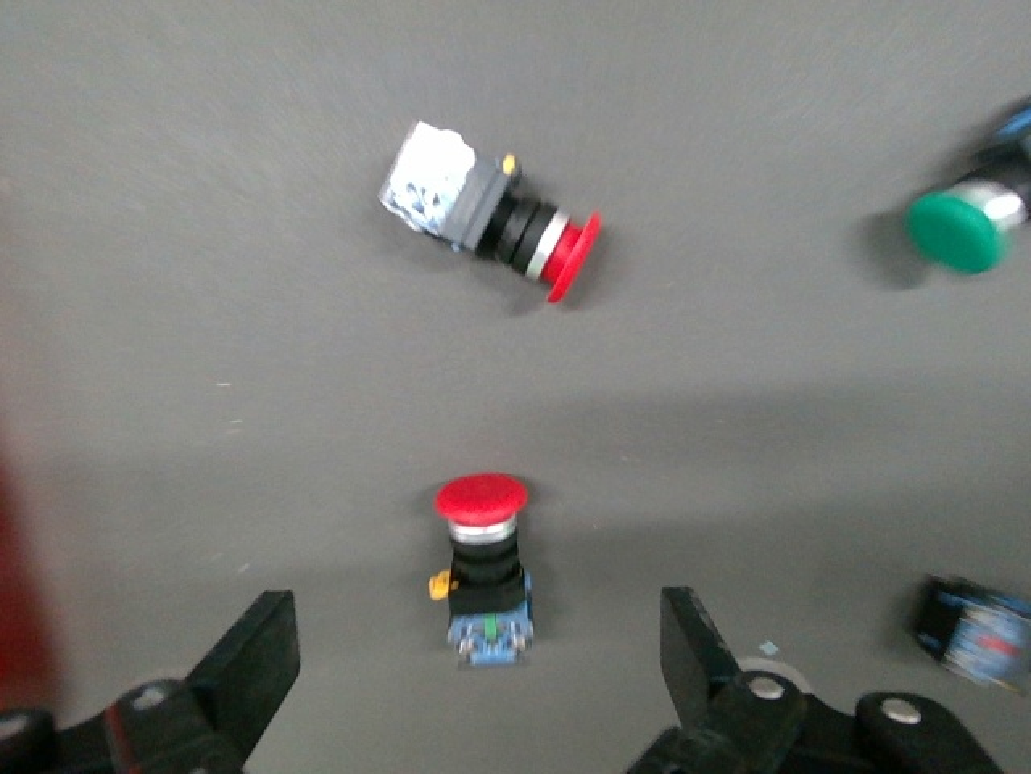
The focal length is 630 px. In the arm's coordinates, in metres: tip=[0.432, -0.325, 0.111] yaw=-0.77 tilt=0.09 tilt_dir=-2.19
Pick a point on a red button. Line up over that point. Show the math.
Red button: at (484, 557)
Spot straight below the gripper: (491, 510)
Gap right in the image ≈ -0.004 m
Gap up in the image ≈ -0.022 m
Image right, in the arm's axes = (cos(yaw), sin(yaw)) = (cos(-0.77), sin(-0.77)) = (0.718, -0.696)
Image up, in the arm's axes = (-sin(yaw), cos(yaw)) = (0.696, 0.718)
Move = gap right × image right + gap up × image up = -0.004 × (0.718, -0.696) + (-0.022) × (0.696, 0.718) = (-0.018, -0.013) m
Goal = tip + move = (0.432, -0.325) + (-0.018, -0.013) = (0.414, -0.338) m
Length of the move = √((-0.018)² + (-0.013)²) = 0.022 m
Already lined up (within 0.02 m)? 0.022 ≥ 0.02, so no
